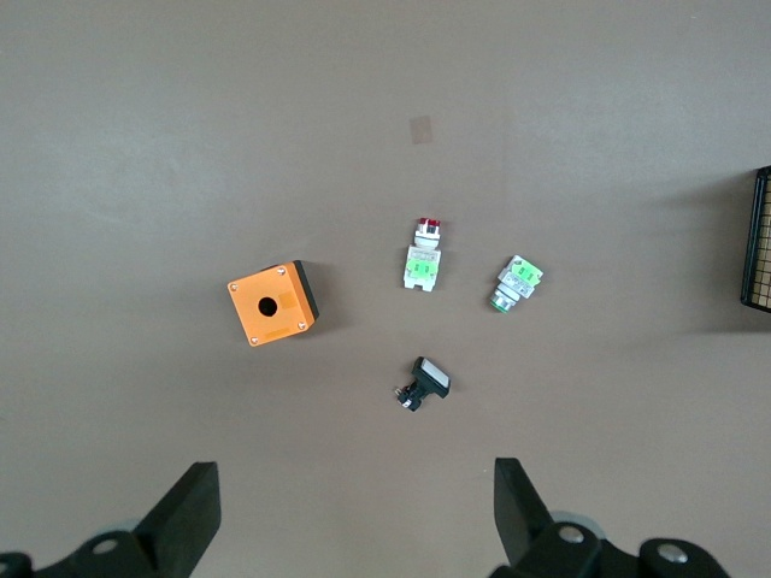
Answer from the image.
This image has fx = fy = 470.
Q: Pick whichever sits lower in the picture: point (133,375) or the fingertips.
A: The fingertips.
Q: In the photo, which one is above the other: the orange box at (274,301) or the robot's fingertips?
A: The orange box at (274,301).
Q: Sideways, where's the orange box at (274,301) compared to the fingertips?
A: Left 4.8 inches.
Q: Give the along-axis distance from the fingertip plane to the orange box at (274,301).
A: 14.5 inches.
